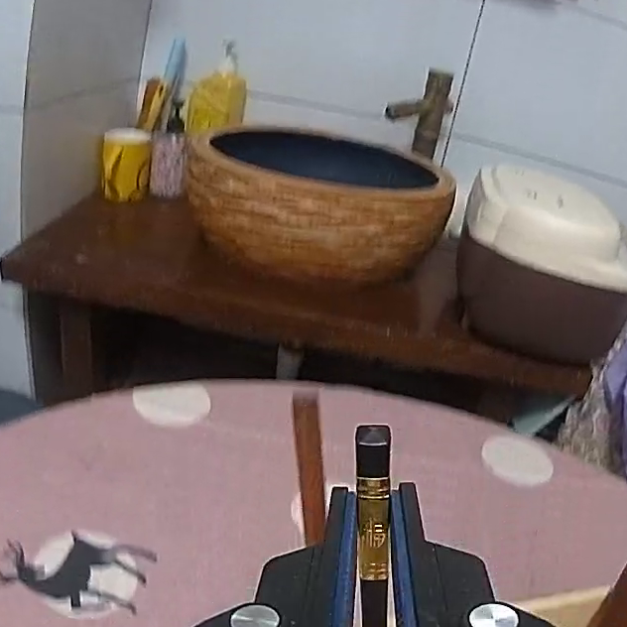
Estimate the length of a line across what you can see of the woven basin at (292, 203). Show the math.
True size ≈ 34.0 cm
Edges: (187, 189), (443, 226)
Size in pixels = √((443 - 187)² + (226 - 189)²) = 259 px
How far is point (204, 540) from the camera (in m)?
0.396
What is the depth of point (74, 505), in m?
0.389
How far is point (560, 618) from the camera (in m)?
0.220
